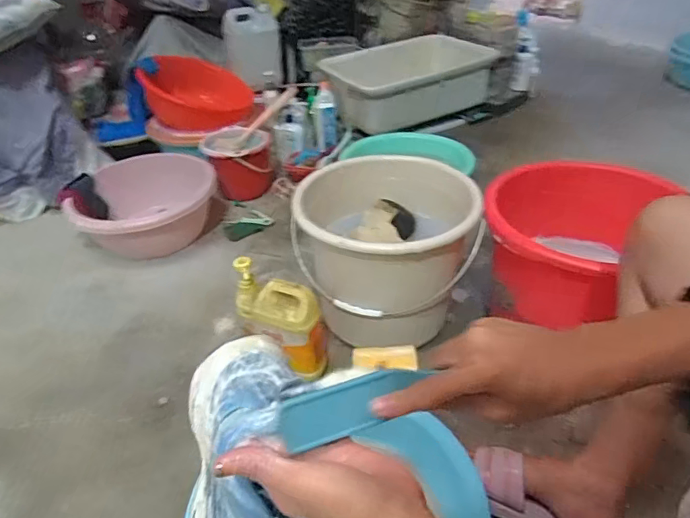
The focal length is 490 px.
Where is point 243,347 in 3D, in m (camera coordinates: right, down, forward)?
(-0.084, 0.073, 0.406)

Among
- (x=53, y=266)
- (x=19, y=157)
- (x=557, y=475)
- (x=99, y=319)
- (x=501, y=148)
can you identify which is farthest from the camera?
(x=501, y=148)

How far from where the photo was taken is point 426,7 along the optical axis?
1946mm

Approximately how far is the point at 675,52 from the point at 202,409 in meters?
2.216

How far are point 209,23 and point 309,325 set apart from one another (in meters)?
1.432

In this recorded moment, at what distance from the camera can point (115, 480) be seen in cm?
77.7

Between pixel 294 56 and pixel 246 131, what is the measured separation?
2.349 feet

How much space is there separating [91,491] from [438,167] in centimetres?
83.0

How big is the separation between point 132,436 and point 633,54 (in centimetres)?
256.0

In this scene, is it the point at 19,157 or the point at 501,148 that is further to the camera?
the point at 501,148

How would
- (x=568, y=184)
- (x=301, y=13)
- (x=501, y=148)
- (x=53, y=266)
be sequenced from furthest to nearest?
(x=301, y=13)
(x=501, y=148)
(x=53, y=266)
(x=568, y=184)

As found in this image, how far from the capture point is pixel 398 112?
70.44 inches

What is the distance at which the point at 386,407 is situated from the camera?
1.156 feet

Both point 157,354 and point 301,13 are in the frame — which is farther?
point 301,13

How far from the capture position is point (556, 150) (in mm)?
1787

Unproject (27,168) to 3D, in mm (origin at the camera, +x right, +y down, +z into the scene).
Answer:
(-900, -258, 1388)

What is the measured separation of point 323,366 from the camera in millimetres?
928

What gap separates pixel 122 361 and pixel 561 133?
161.3 cm

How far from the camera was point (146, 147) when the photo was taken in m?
1.647

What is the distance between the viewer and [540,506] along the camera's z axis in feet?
2.260

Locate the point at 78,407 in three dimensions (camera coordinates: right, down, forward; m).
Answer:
(-0.494, 0.276, 0.907)

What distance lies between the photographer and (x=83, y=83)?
180.2 centimetres

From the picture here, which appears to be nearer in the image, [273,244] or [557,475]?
[557,475]
